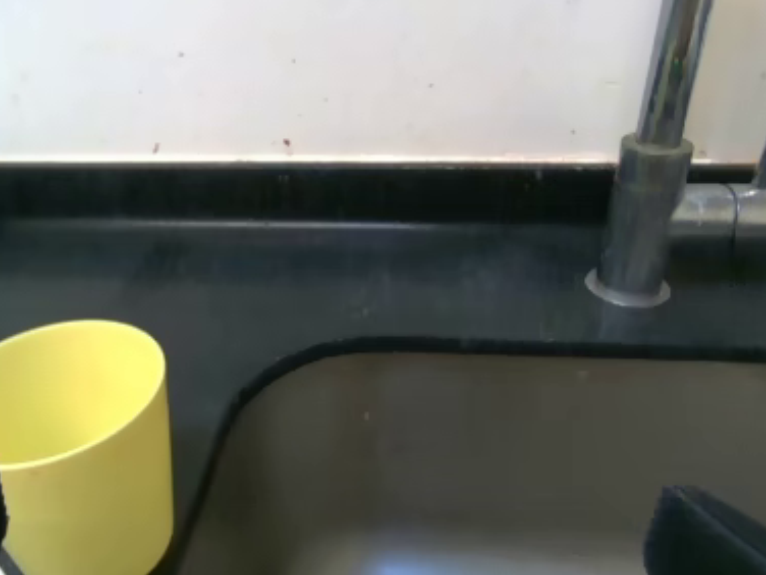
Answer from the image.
1. Please say whether the yellow cup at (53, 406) appears left or right of the brushed steel sink basin at (439, 480) in the photo.
left
2. For the faucet, the stationary target, which direction must the yellow cup be moved horizontally in the image?
right
3. Tell me whether the yellow cup has to head closer to the camera or farther from the camera to reach the brushed steel sink basin at (439, 480).
farther
4. Looking at the picture, is the yellow cup down or up from the faucet? Just say which.
down
